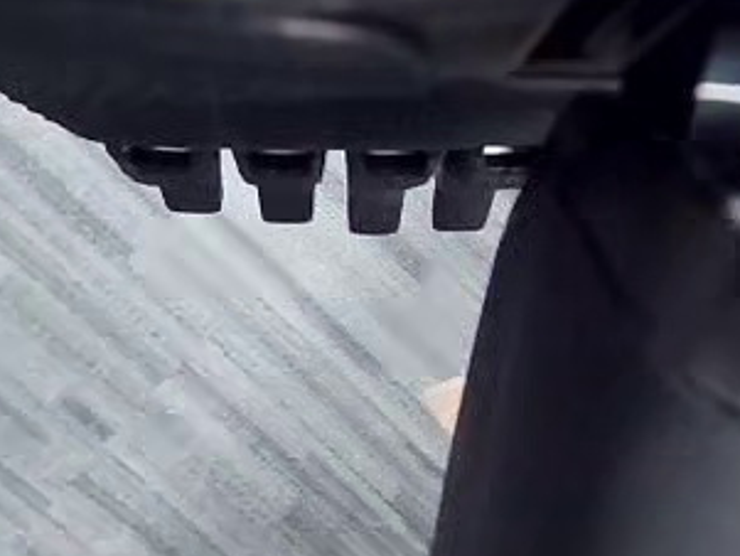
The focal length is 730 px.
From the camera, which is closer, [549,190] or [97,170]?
[549,190]

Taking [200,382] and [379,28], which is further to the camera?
[200,382]

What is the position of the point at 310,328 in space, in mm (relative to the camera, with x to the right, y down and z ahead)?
(-54, 47, 665)

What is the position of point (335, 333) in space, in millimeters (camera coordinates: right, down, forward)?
(-32, 52, 676)

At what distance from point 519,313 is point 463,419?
1.5 cm

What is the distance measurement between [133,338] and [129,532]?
15.2 cm

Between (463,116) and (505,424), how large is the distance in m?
0.026

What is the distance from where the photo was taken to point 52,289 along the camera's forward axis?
1.869 ft

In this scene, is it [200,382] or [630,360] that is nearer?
[630,360]

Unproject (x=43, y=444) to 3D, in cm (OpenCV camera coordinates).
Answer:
(-24.6, 12.5, 53.5)

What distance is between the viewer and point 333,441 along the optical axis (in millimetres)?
643

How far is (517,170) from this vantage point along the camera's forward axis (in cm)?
9.2

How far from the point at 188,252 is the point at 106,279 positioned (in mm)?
74

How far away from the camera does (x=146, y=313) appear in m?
0.599

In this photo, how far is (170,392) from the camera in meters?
0.590

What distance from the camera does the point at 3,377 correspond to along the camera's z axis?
535mm

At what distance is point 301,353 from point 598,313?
61.4 cm

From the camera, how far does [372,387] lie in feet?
2.220

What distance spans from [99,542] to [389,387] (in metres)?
0.284

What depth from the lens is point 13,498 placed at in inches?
20.31

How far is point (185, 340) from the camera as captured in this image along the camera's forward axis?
608mm
